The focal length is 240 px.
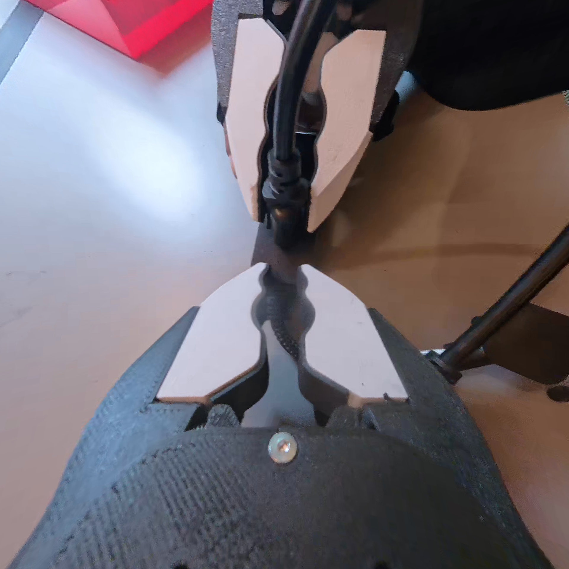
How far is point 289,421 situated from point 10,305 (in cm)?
22.3

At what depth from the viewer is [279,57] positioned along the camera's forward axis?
0.114m

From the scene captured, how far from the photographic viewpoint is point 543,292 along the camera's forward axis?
0.521 feet

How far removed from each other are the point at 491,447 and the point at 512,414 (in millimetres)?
23

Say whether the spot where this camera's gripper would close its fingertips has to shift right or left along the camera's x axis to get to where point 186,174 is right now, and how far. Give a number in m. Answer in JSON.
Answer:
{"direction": "left", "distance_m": 0.086}

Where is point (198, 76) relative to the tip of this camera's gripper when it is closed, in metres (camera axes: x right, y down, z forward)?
(-0.090, -0.208, 0.106)

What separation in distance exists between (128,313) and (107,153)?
16.1cm

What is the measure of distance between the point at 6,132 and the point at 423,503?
0.411m

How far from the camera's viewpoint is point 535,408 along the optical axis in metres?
0.138

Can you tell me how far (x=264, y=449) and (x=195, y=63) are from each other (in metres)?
0.354

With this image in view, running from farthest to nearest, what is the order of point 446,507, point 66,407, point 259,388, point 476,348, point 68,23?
point 68,23 > point 66,407 > point 476,348 > point 259,388 > point 446,507

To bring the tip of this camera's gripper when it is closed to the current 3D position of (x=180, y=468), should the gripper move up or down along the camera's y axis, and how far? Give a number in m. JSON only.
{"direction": "down", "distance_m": 0.045}

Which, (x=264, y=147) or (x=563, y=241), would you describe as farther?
(x=264, y=147)

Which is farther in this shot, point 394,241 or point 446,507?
point 394,241

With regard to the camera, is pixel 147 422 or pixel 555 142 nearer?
pixel 147 422

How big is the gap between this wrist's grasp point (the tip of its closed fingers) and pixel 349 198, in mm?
93

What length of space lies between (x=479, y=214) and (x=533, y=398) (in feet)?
0.415

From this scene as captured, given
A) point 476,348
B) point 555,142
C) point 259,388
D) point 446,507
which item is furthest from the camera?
point 555,142

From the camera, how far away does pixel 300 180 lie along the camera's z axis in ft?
0.375

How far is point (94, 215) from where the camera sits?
202mm

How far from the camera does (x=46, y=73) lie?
0.267 m

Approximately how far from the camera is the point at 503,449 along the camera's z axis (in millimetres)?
133

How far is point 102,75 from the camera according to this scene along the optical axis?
260mm

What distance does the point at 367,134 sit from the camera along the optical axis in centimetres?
11.6

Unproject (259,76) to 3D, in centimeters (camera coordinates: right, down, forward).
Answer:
(-1.2, -10.2, 11.7)

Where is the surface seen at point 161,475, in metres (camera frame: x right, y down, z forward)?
(-0.024, 0.037, 0.046)

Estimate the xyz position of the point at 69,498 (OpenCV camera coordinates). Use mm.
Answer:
(-41, 41, 46)
